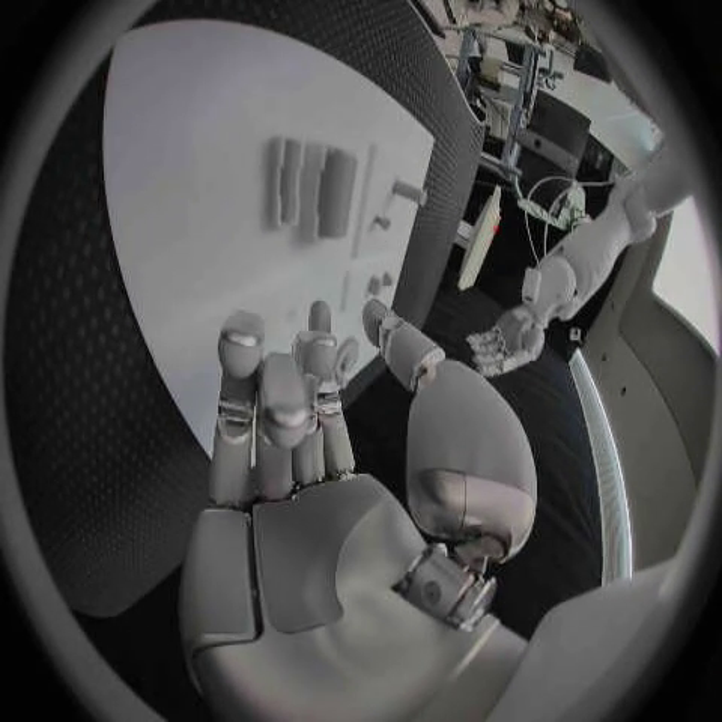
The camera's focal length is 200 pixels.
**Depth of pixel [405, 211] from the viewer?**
28.1 cm

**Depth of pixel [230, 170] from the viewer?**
9.5 cm

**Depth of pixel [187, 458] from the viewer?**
16.6 cm

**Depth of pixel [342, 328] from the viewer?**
30.5 cm

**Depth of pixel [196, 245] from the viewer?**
10.2 cm

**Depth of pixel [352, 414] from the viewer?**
90.2 cm

